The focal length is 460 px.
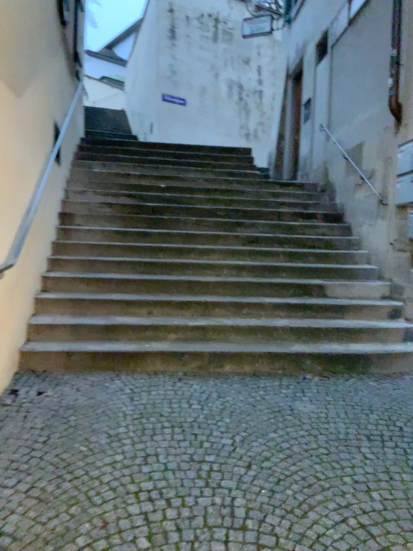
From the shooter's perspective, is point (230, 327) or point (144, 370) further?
point (230, 327)

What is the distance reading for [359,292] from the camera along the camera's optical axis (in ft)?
15.2

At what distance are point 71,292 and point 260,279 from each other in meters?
1.90

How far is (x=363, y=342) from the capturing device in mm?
4086

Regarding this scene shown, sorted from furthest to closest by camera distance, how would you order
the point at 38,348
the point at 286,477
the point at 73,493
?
the point at 38,348, the point at 286,477, the point at 73,493

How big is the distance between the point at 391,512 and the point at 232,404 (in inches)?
49.7

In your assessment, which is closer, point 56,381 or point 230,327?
point 56,381

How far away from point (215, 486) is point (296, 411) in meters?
1.06

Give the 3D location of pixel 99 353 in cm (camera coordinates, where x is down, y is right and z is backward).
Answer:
(69, -88, -376)

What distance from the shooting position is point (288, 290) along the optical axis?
4.64 m

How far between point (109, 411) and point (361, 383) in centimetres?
195

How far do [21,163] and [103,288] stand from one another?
170cm

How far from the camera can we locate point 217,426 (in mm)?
2748

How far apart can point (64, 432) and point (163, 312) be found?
1790 mm

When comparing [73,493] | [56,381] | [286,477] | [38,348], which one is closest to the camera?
[73,493]

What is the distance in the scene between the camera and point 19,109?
2.86 meters

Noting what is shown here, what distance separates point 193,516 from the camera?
1.91 meters

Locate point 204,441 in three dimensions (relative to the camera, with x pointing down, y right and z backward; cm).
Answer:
(96, -1, -255)

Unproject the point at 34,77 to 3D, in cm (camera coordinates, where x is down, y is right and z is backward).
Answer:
(-140, -125, -334)

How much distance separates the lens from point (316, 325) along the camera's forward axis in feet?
13.8

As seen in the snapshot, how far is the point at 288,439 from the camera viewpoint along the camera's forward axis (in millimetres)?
2625

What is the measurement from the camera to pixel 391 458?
2.44m
